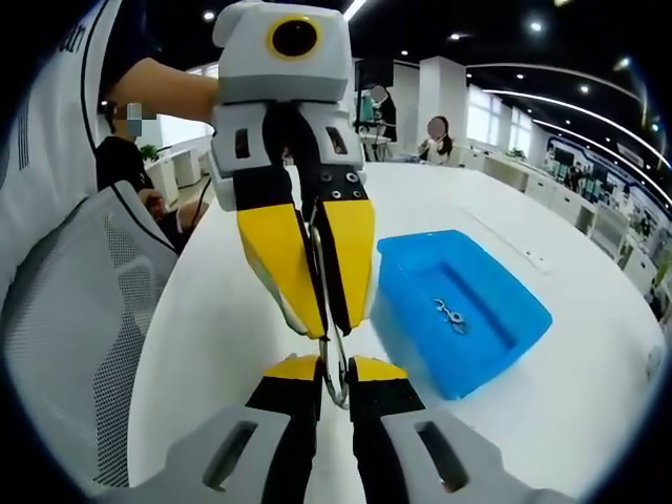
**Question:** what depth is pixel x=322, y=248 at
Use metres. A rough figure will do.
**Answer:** Approximately 0.08 metres.

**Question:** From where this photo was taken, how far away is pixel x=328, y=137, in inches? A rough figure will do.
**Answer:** Approximately 4 inches.

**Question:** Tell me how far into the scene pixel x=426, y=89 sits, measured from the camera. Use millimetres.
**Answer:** Approximately 3090 millimetres.

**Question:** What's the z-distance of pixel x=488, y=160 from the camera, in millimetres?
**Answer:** Approximately 2260 millimetres.

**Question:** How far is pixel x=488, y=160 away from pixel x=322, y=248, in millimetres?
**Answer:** Approximately 3235 millimetres.

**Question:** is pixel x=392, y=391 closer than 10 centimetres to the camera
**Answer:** Yes.

